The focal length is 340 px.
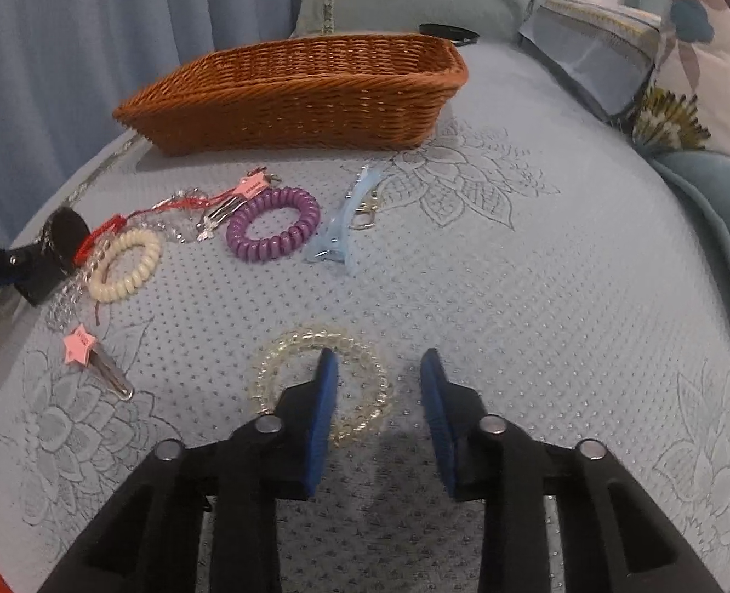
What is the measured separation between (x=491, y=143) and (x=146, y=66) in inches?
27.11

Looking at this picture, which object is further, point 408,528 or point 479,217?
point 479,217

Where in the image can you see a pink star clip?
(92, 354)

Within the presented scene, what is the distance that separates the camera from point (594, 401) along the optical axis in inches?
4.36

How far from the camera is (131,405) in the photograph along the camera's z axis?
0.387ft

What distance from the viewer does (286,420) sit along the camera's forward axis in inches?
3.24

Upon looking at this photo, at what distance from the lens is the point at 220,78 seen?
31.2cm

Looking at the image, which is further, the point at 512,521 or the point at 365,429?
the point at 365,429

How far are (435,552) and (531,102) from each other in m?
0.437

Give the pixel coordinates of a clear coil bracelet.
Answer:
[366, 406]

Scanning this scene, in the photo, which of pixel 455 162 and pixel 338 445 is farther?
pixel 455 162

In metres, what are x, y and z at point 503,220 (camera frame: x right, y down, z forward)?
(0.078, -0.043, 0.177)

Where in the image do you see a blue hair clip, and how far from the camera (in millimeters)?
(342, 223), 168 millimeters

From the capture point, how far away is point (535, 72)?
488 mm

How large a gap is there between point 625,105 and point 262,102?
470 mm

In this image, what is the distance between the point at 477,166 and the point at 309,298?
15.2 centimetres

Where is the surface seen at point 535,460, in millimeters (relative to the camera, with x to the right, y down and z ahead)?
(37, 37, 61)

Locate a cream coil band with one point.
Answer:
(125, 267)

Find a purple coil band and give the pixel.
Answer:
[273,226]

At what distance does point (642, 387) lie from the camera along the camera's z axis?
0.364 ft

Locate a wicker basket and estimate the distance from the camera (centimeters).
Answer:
(301, 94), 17.6 centimeters

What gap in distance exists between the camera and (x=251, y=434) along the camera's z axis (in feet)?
0.242

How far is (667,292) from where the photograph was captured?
0.145 m
